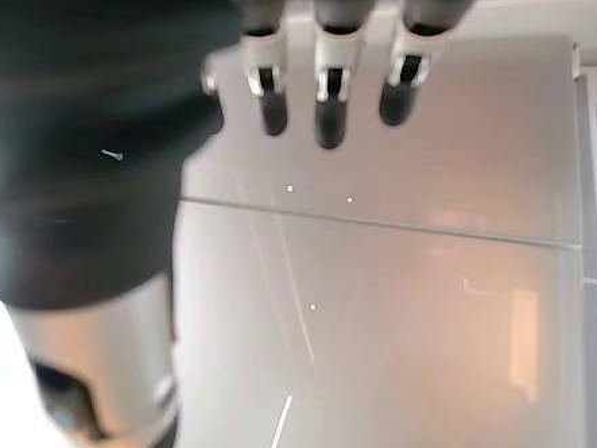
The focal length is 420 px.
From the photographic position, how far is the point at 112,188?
0.069 metres

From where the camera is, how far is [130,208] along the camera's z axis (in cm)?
7.3

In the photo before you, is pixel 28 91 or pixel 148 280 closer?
pixel 28 91

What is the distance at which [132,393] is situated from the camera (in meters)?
0.086

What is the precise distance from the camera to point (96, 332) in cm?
7.8

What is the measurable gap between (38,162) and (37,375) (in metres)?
0.044

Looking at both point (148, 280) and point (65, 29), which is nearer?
point (65, 29)

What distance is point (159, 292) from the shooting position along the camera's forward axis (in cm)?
8.5

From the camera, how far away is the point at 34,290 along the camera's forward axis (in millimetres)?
71

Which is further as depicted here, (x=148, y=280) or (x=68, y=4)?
(x=148, y=280)

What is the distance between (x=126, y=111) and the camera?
0.065 metres

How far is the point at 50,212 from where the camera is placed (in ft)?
0.219

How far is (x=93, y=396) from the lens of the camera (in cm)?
8.2

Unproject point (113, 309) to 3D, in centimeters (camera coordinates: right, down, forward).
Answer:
(-3.5, 1.6, 7.8)

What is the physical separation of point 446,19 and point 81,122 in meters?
0.114

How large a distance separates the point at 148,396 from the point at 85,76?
6.5cm

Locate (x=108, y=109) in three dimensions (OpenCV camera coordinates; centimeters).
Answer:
(-2.9, -1.7, 6.4)

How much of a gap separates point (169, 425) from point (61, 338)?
35 millimetres

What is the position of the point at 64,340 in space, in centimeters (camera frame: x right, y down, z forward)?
(-4.4, 2.2, 7.6)

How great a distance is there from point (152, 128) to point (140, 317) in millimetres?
38
